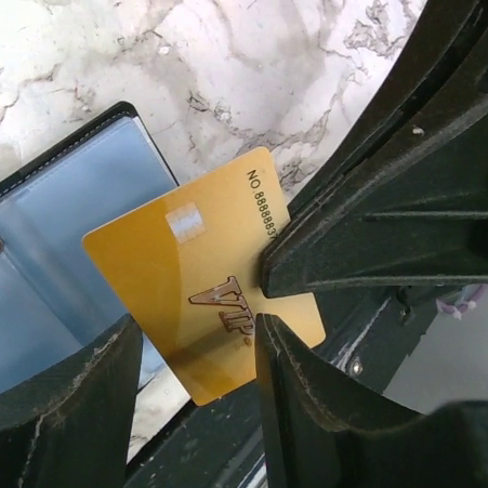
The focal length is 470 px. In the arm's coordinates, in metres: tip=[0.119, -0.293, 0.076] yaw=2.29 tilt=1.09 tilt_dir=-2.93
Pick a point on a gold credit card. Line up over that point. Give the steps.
Gold credit card: at (175, 253)
Where the gripper would land: (200, 324)
Error right in the image ≈ -0.017 m
Error up in the image ≈ 0.022 m
Image right, in the arm's axes = (cos(yaw), sin(yaw)) = (cos(2.29), sin(2.29)) = (-0.659, 0.752)
Image up, in the arm's axes = (-sin(yaw), cos(yaw)) = (-0.752, -0.659)
Move = error right × image right + error up × image up = -0.017 × (-0.659, 0.752) + 0.022 × (-0.752, -0.659) = (-0.005, -0.027) m
Target = tip + move = (0.119, -0.293) + (-0.005, -0.027) = (0.114, -0.320) m
Length of the move = √((-0.005)² + (-0.027)²) = 0.027 m
Lined up before moving (within 0.02 m)? 0.027 ≥ 0.02, so no
